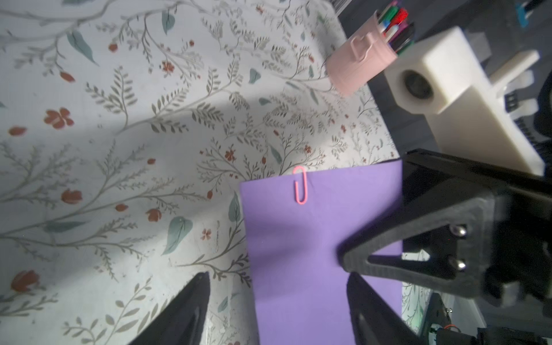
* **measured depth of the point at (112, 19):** 19.7 centimetres
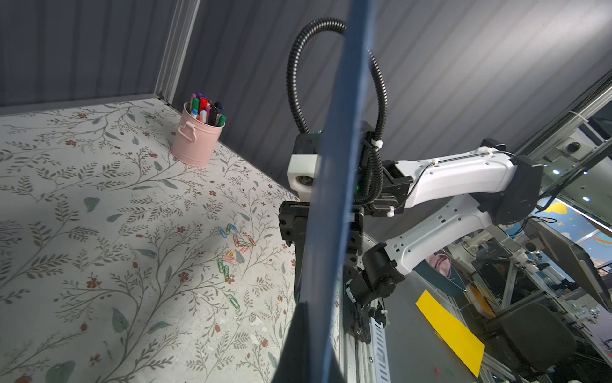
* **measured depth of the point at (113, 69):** 53.0 centimetres
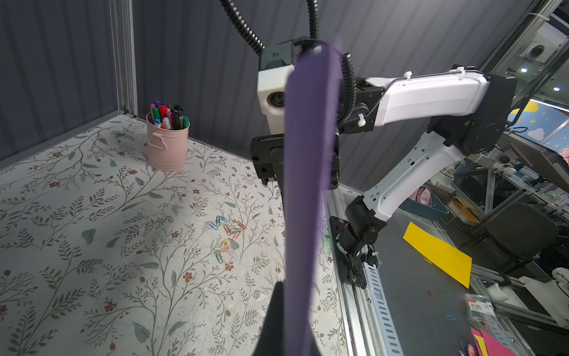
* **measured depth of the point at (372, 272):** 53.1 centimetres
